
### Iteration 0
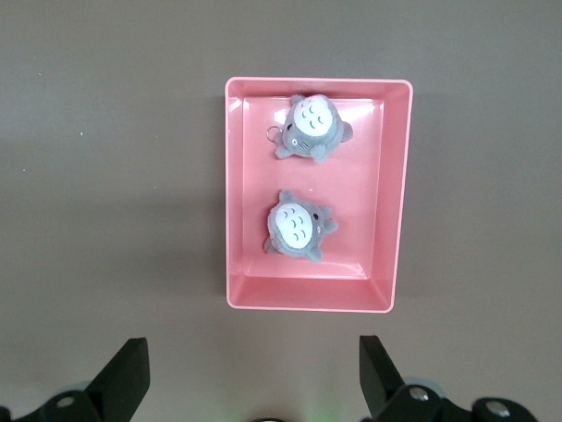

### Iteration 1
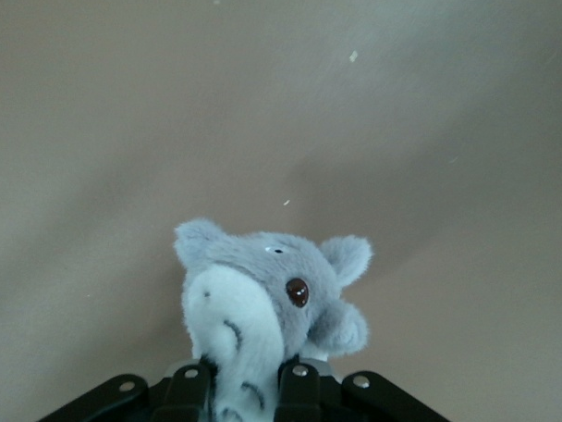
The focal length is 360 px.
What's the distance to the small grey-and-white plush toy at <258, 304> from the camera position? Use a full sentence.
From the lens, the small grey-and-white plush toy at <258, 304> is about 4.8 in away.
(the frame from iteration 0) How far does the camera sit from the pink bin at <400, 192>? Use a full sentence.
The pink bin at <400, 192> sits 19.3 in from the camera.
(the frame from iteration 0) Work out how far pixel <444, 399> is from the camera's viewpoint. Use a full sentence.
The picture puts pixel <444, 399> at a depth of 4.1 in.
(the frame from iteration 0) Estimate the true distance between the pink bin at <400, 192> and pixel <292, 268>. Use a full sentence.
The distance of the pink bin at <400, 192> from pixel <292, 268> is about 8.9 in.
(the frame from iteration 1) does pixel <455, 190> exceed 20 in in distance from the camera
nope
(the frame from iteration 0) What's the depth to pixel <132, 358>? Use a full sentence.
The range from the camera to pixel <132, 358> is 5.2 in.
